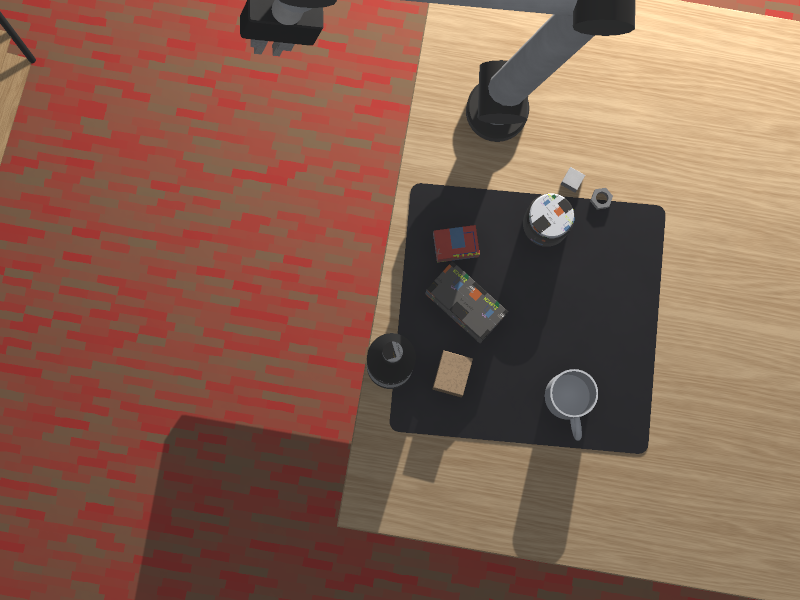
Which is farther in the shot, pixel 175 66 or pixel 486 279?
pixel 175 66

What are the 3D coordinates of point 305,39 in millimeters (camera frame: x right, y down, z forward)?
(-136, -376, 2594)

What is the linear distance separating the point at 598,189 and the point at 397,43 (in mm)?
887

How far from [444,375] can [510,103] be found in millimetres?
453

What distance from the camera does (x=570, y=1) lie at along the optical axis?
229.8 cm

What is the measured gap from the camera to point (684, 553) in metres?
2.955

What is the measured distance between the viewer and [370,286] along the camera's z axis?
3.684 m

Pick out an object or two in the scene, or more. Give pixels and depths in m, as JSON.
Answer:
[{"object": "mug", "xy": [571, 397], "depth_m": 2.972}, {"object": "box", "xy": [466, 302], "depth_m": 2.916}]

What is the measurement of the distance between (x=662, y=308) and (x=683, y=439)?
220mm

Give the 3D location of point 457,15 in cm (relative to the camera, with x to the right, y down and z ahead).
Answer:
(9.7, -48.2, 304.5)

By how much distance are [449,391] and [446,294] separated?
15.7 cm

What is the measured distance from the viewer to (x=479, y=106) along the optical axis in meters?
2.872

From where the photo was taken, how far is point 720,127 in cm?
303.3

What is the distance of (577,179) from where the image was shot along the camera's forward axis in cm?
298.9

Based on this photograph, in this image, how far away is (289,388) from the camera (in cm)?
365.8

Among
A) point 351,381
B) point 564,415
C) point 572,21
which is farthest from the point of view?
point 351,381

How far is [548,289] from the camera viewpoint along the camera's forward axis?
2.995 meters

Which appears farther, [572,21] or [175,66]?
[175,66]
